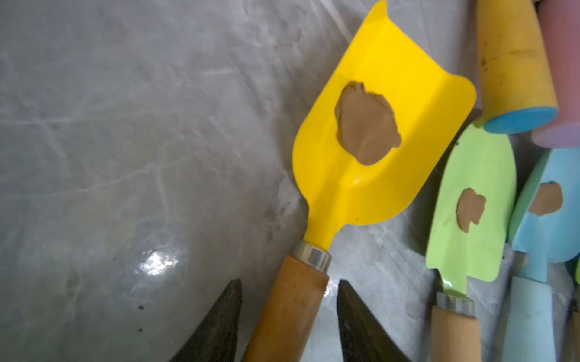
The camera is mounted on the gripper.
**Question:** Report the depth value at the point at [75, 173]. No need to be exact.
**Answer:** 3 in

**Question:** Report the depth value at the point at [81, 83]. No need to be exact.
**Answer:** 3 in

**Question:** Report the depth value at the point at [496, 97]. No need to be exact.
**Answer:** 4 in

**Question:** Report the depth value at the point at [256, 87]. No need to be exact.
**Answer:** 4 in

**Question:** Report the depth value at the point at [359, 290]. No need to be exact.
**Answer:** 5 in

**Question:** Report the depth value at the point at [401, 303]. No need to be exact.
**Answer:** 5 in

